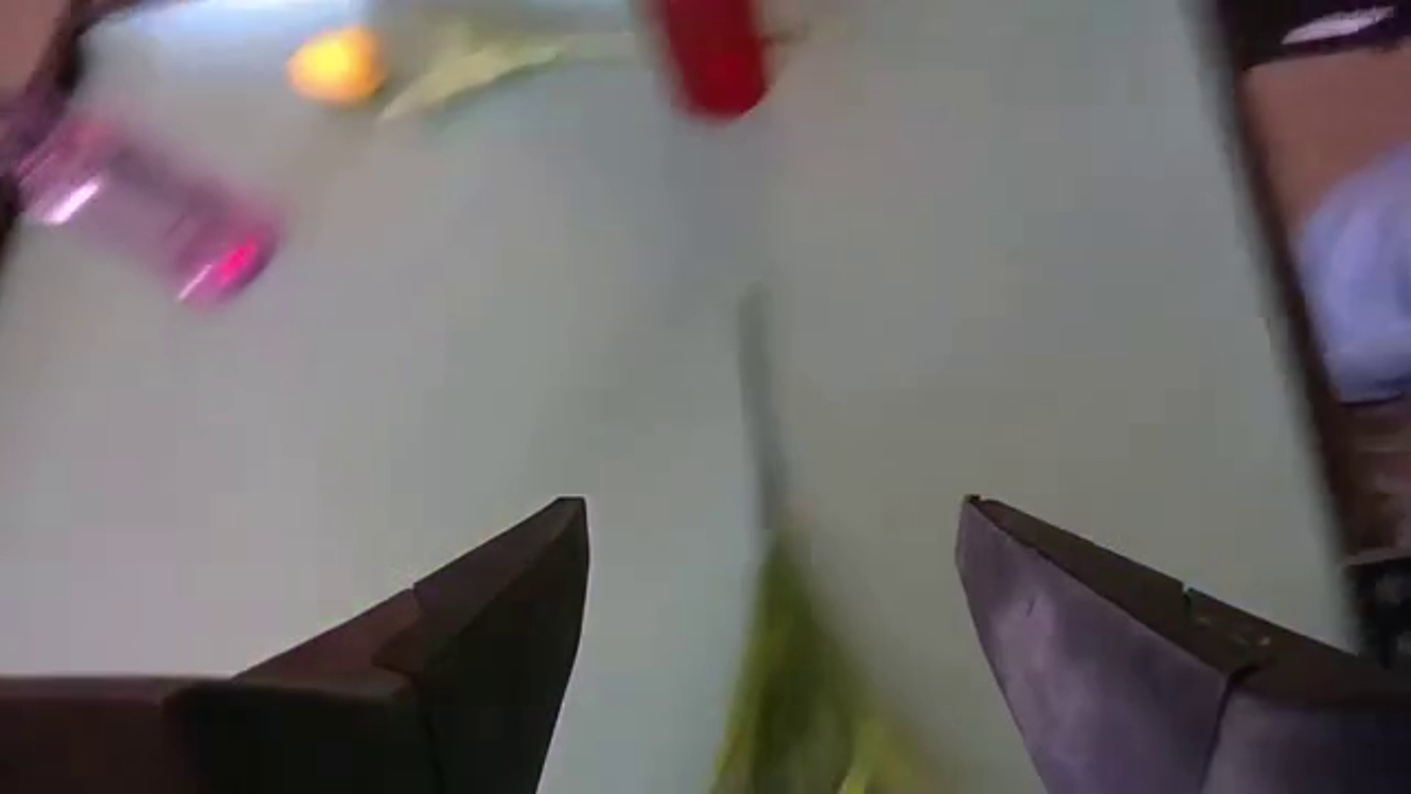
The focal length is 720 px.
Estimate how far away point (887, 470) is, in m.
0.31
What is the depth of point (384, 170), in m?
0.43
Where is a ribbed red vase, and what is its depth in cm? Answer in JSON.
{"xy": [713, 34], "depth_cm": 33.6}
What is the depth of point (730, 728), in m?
0.29
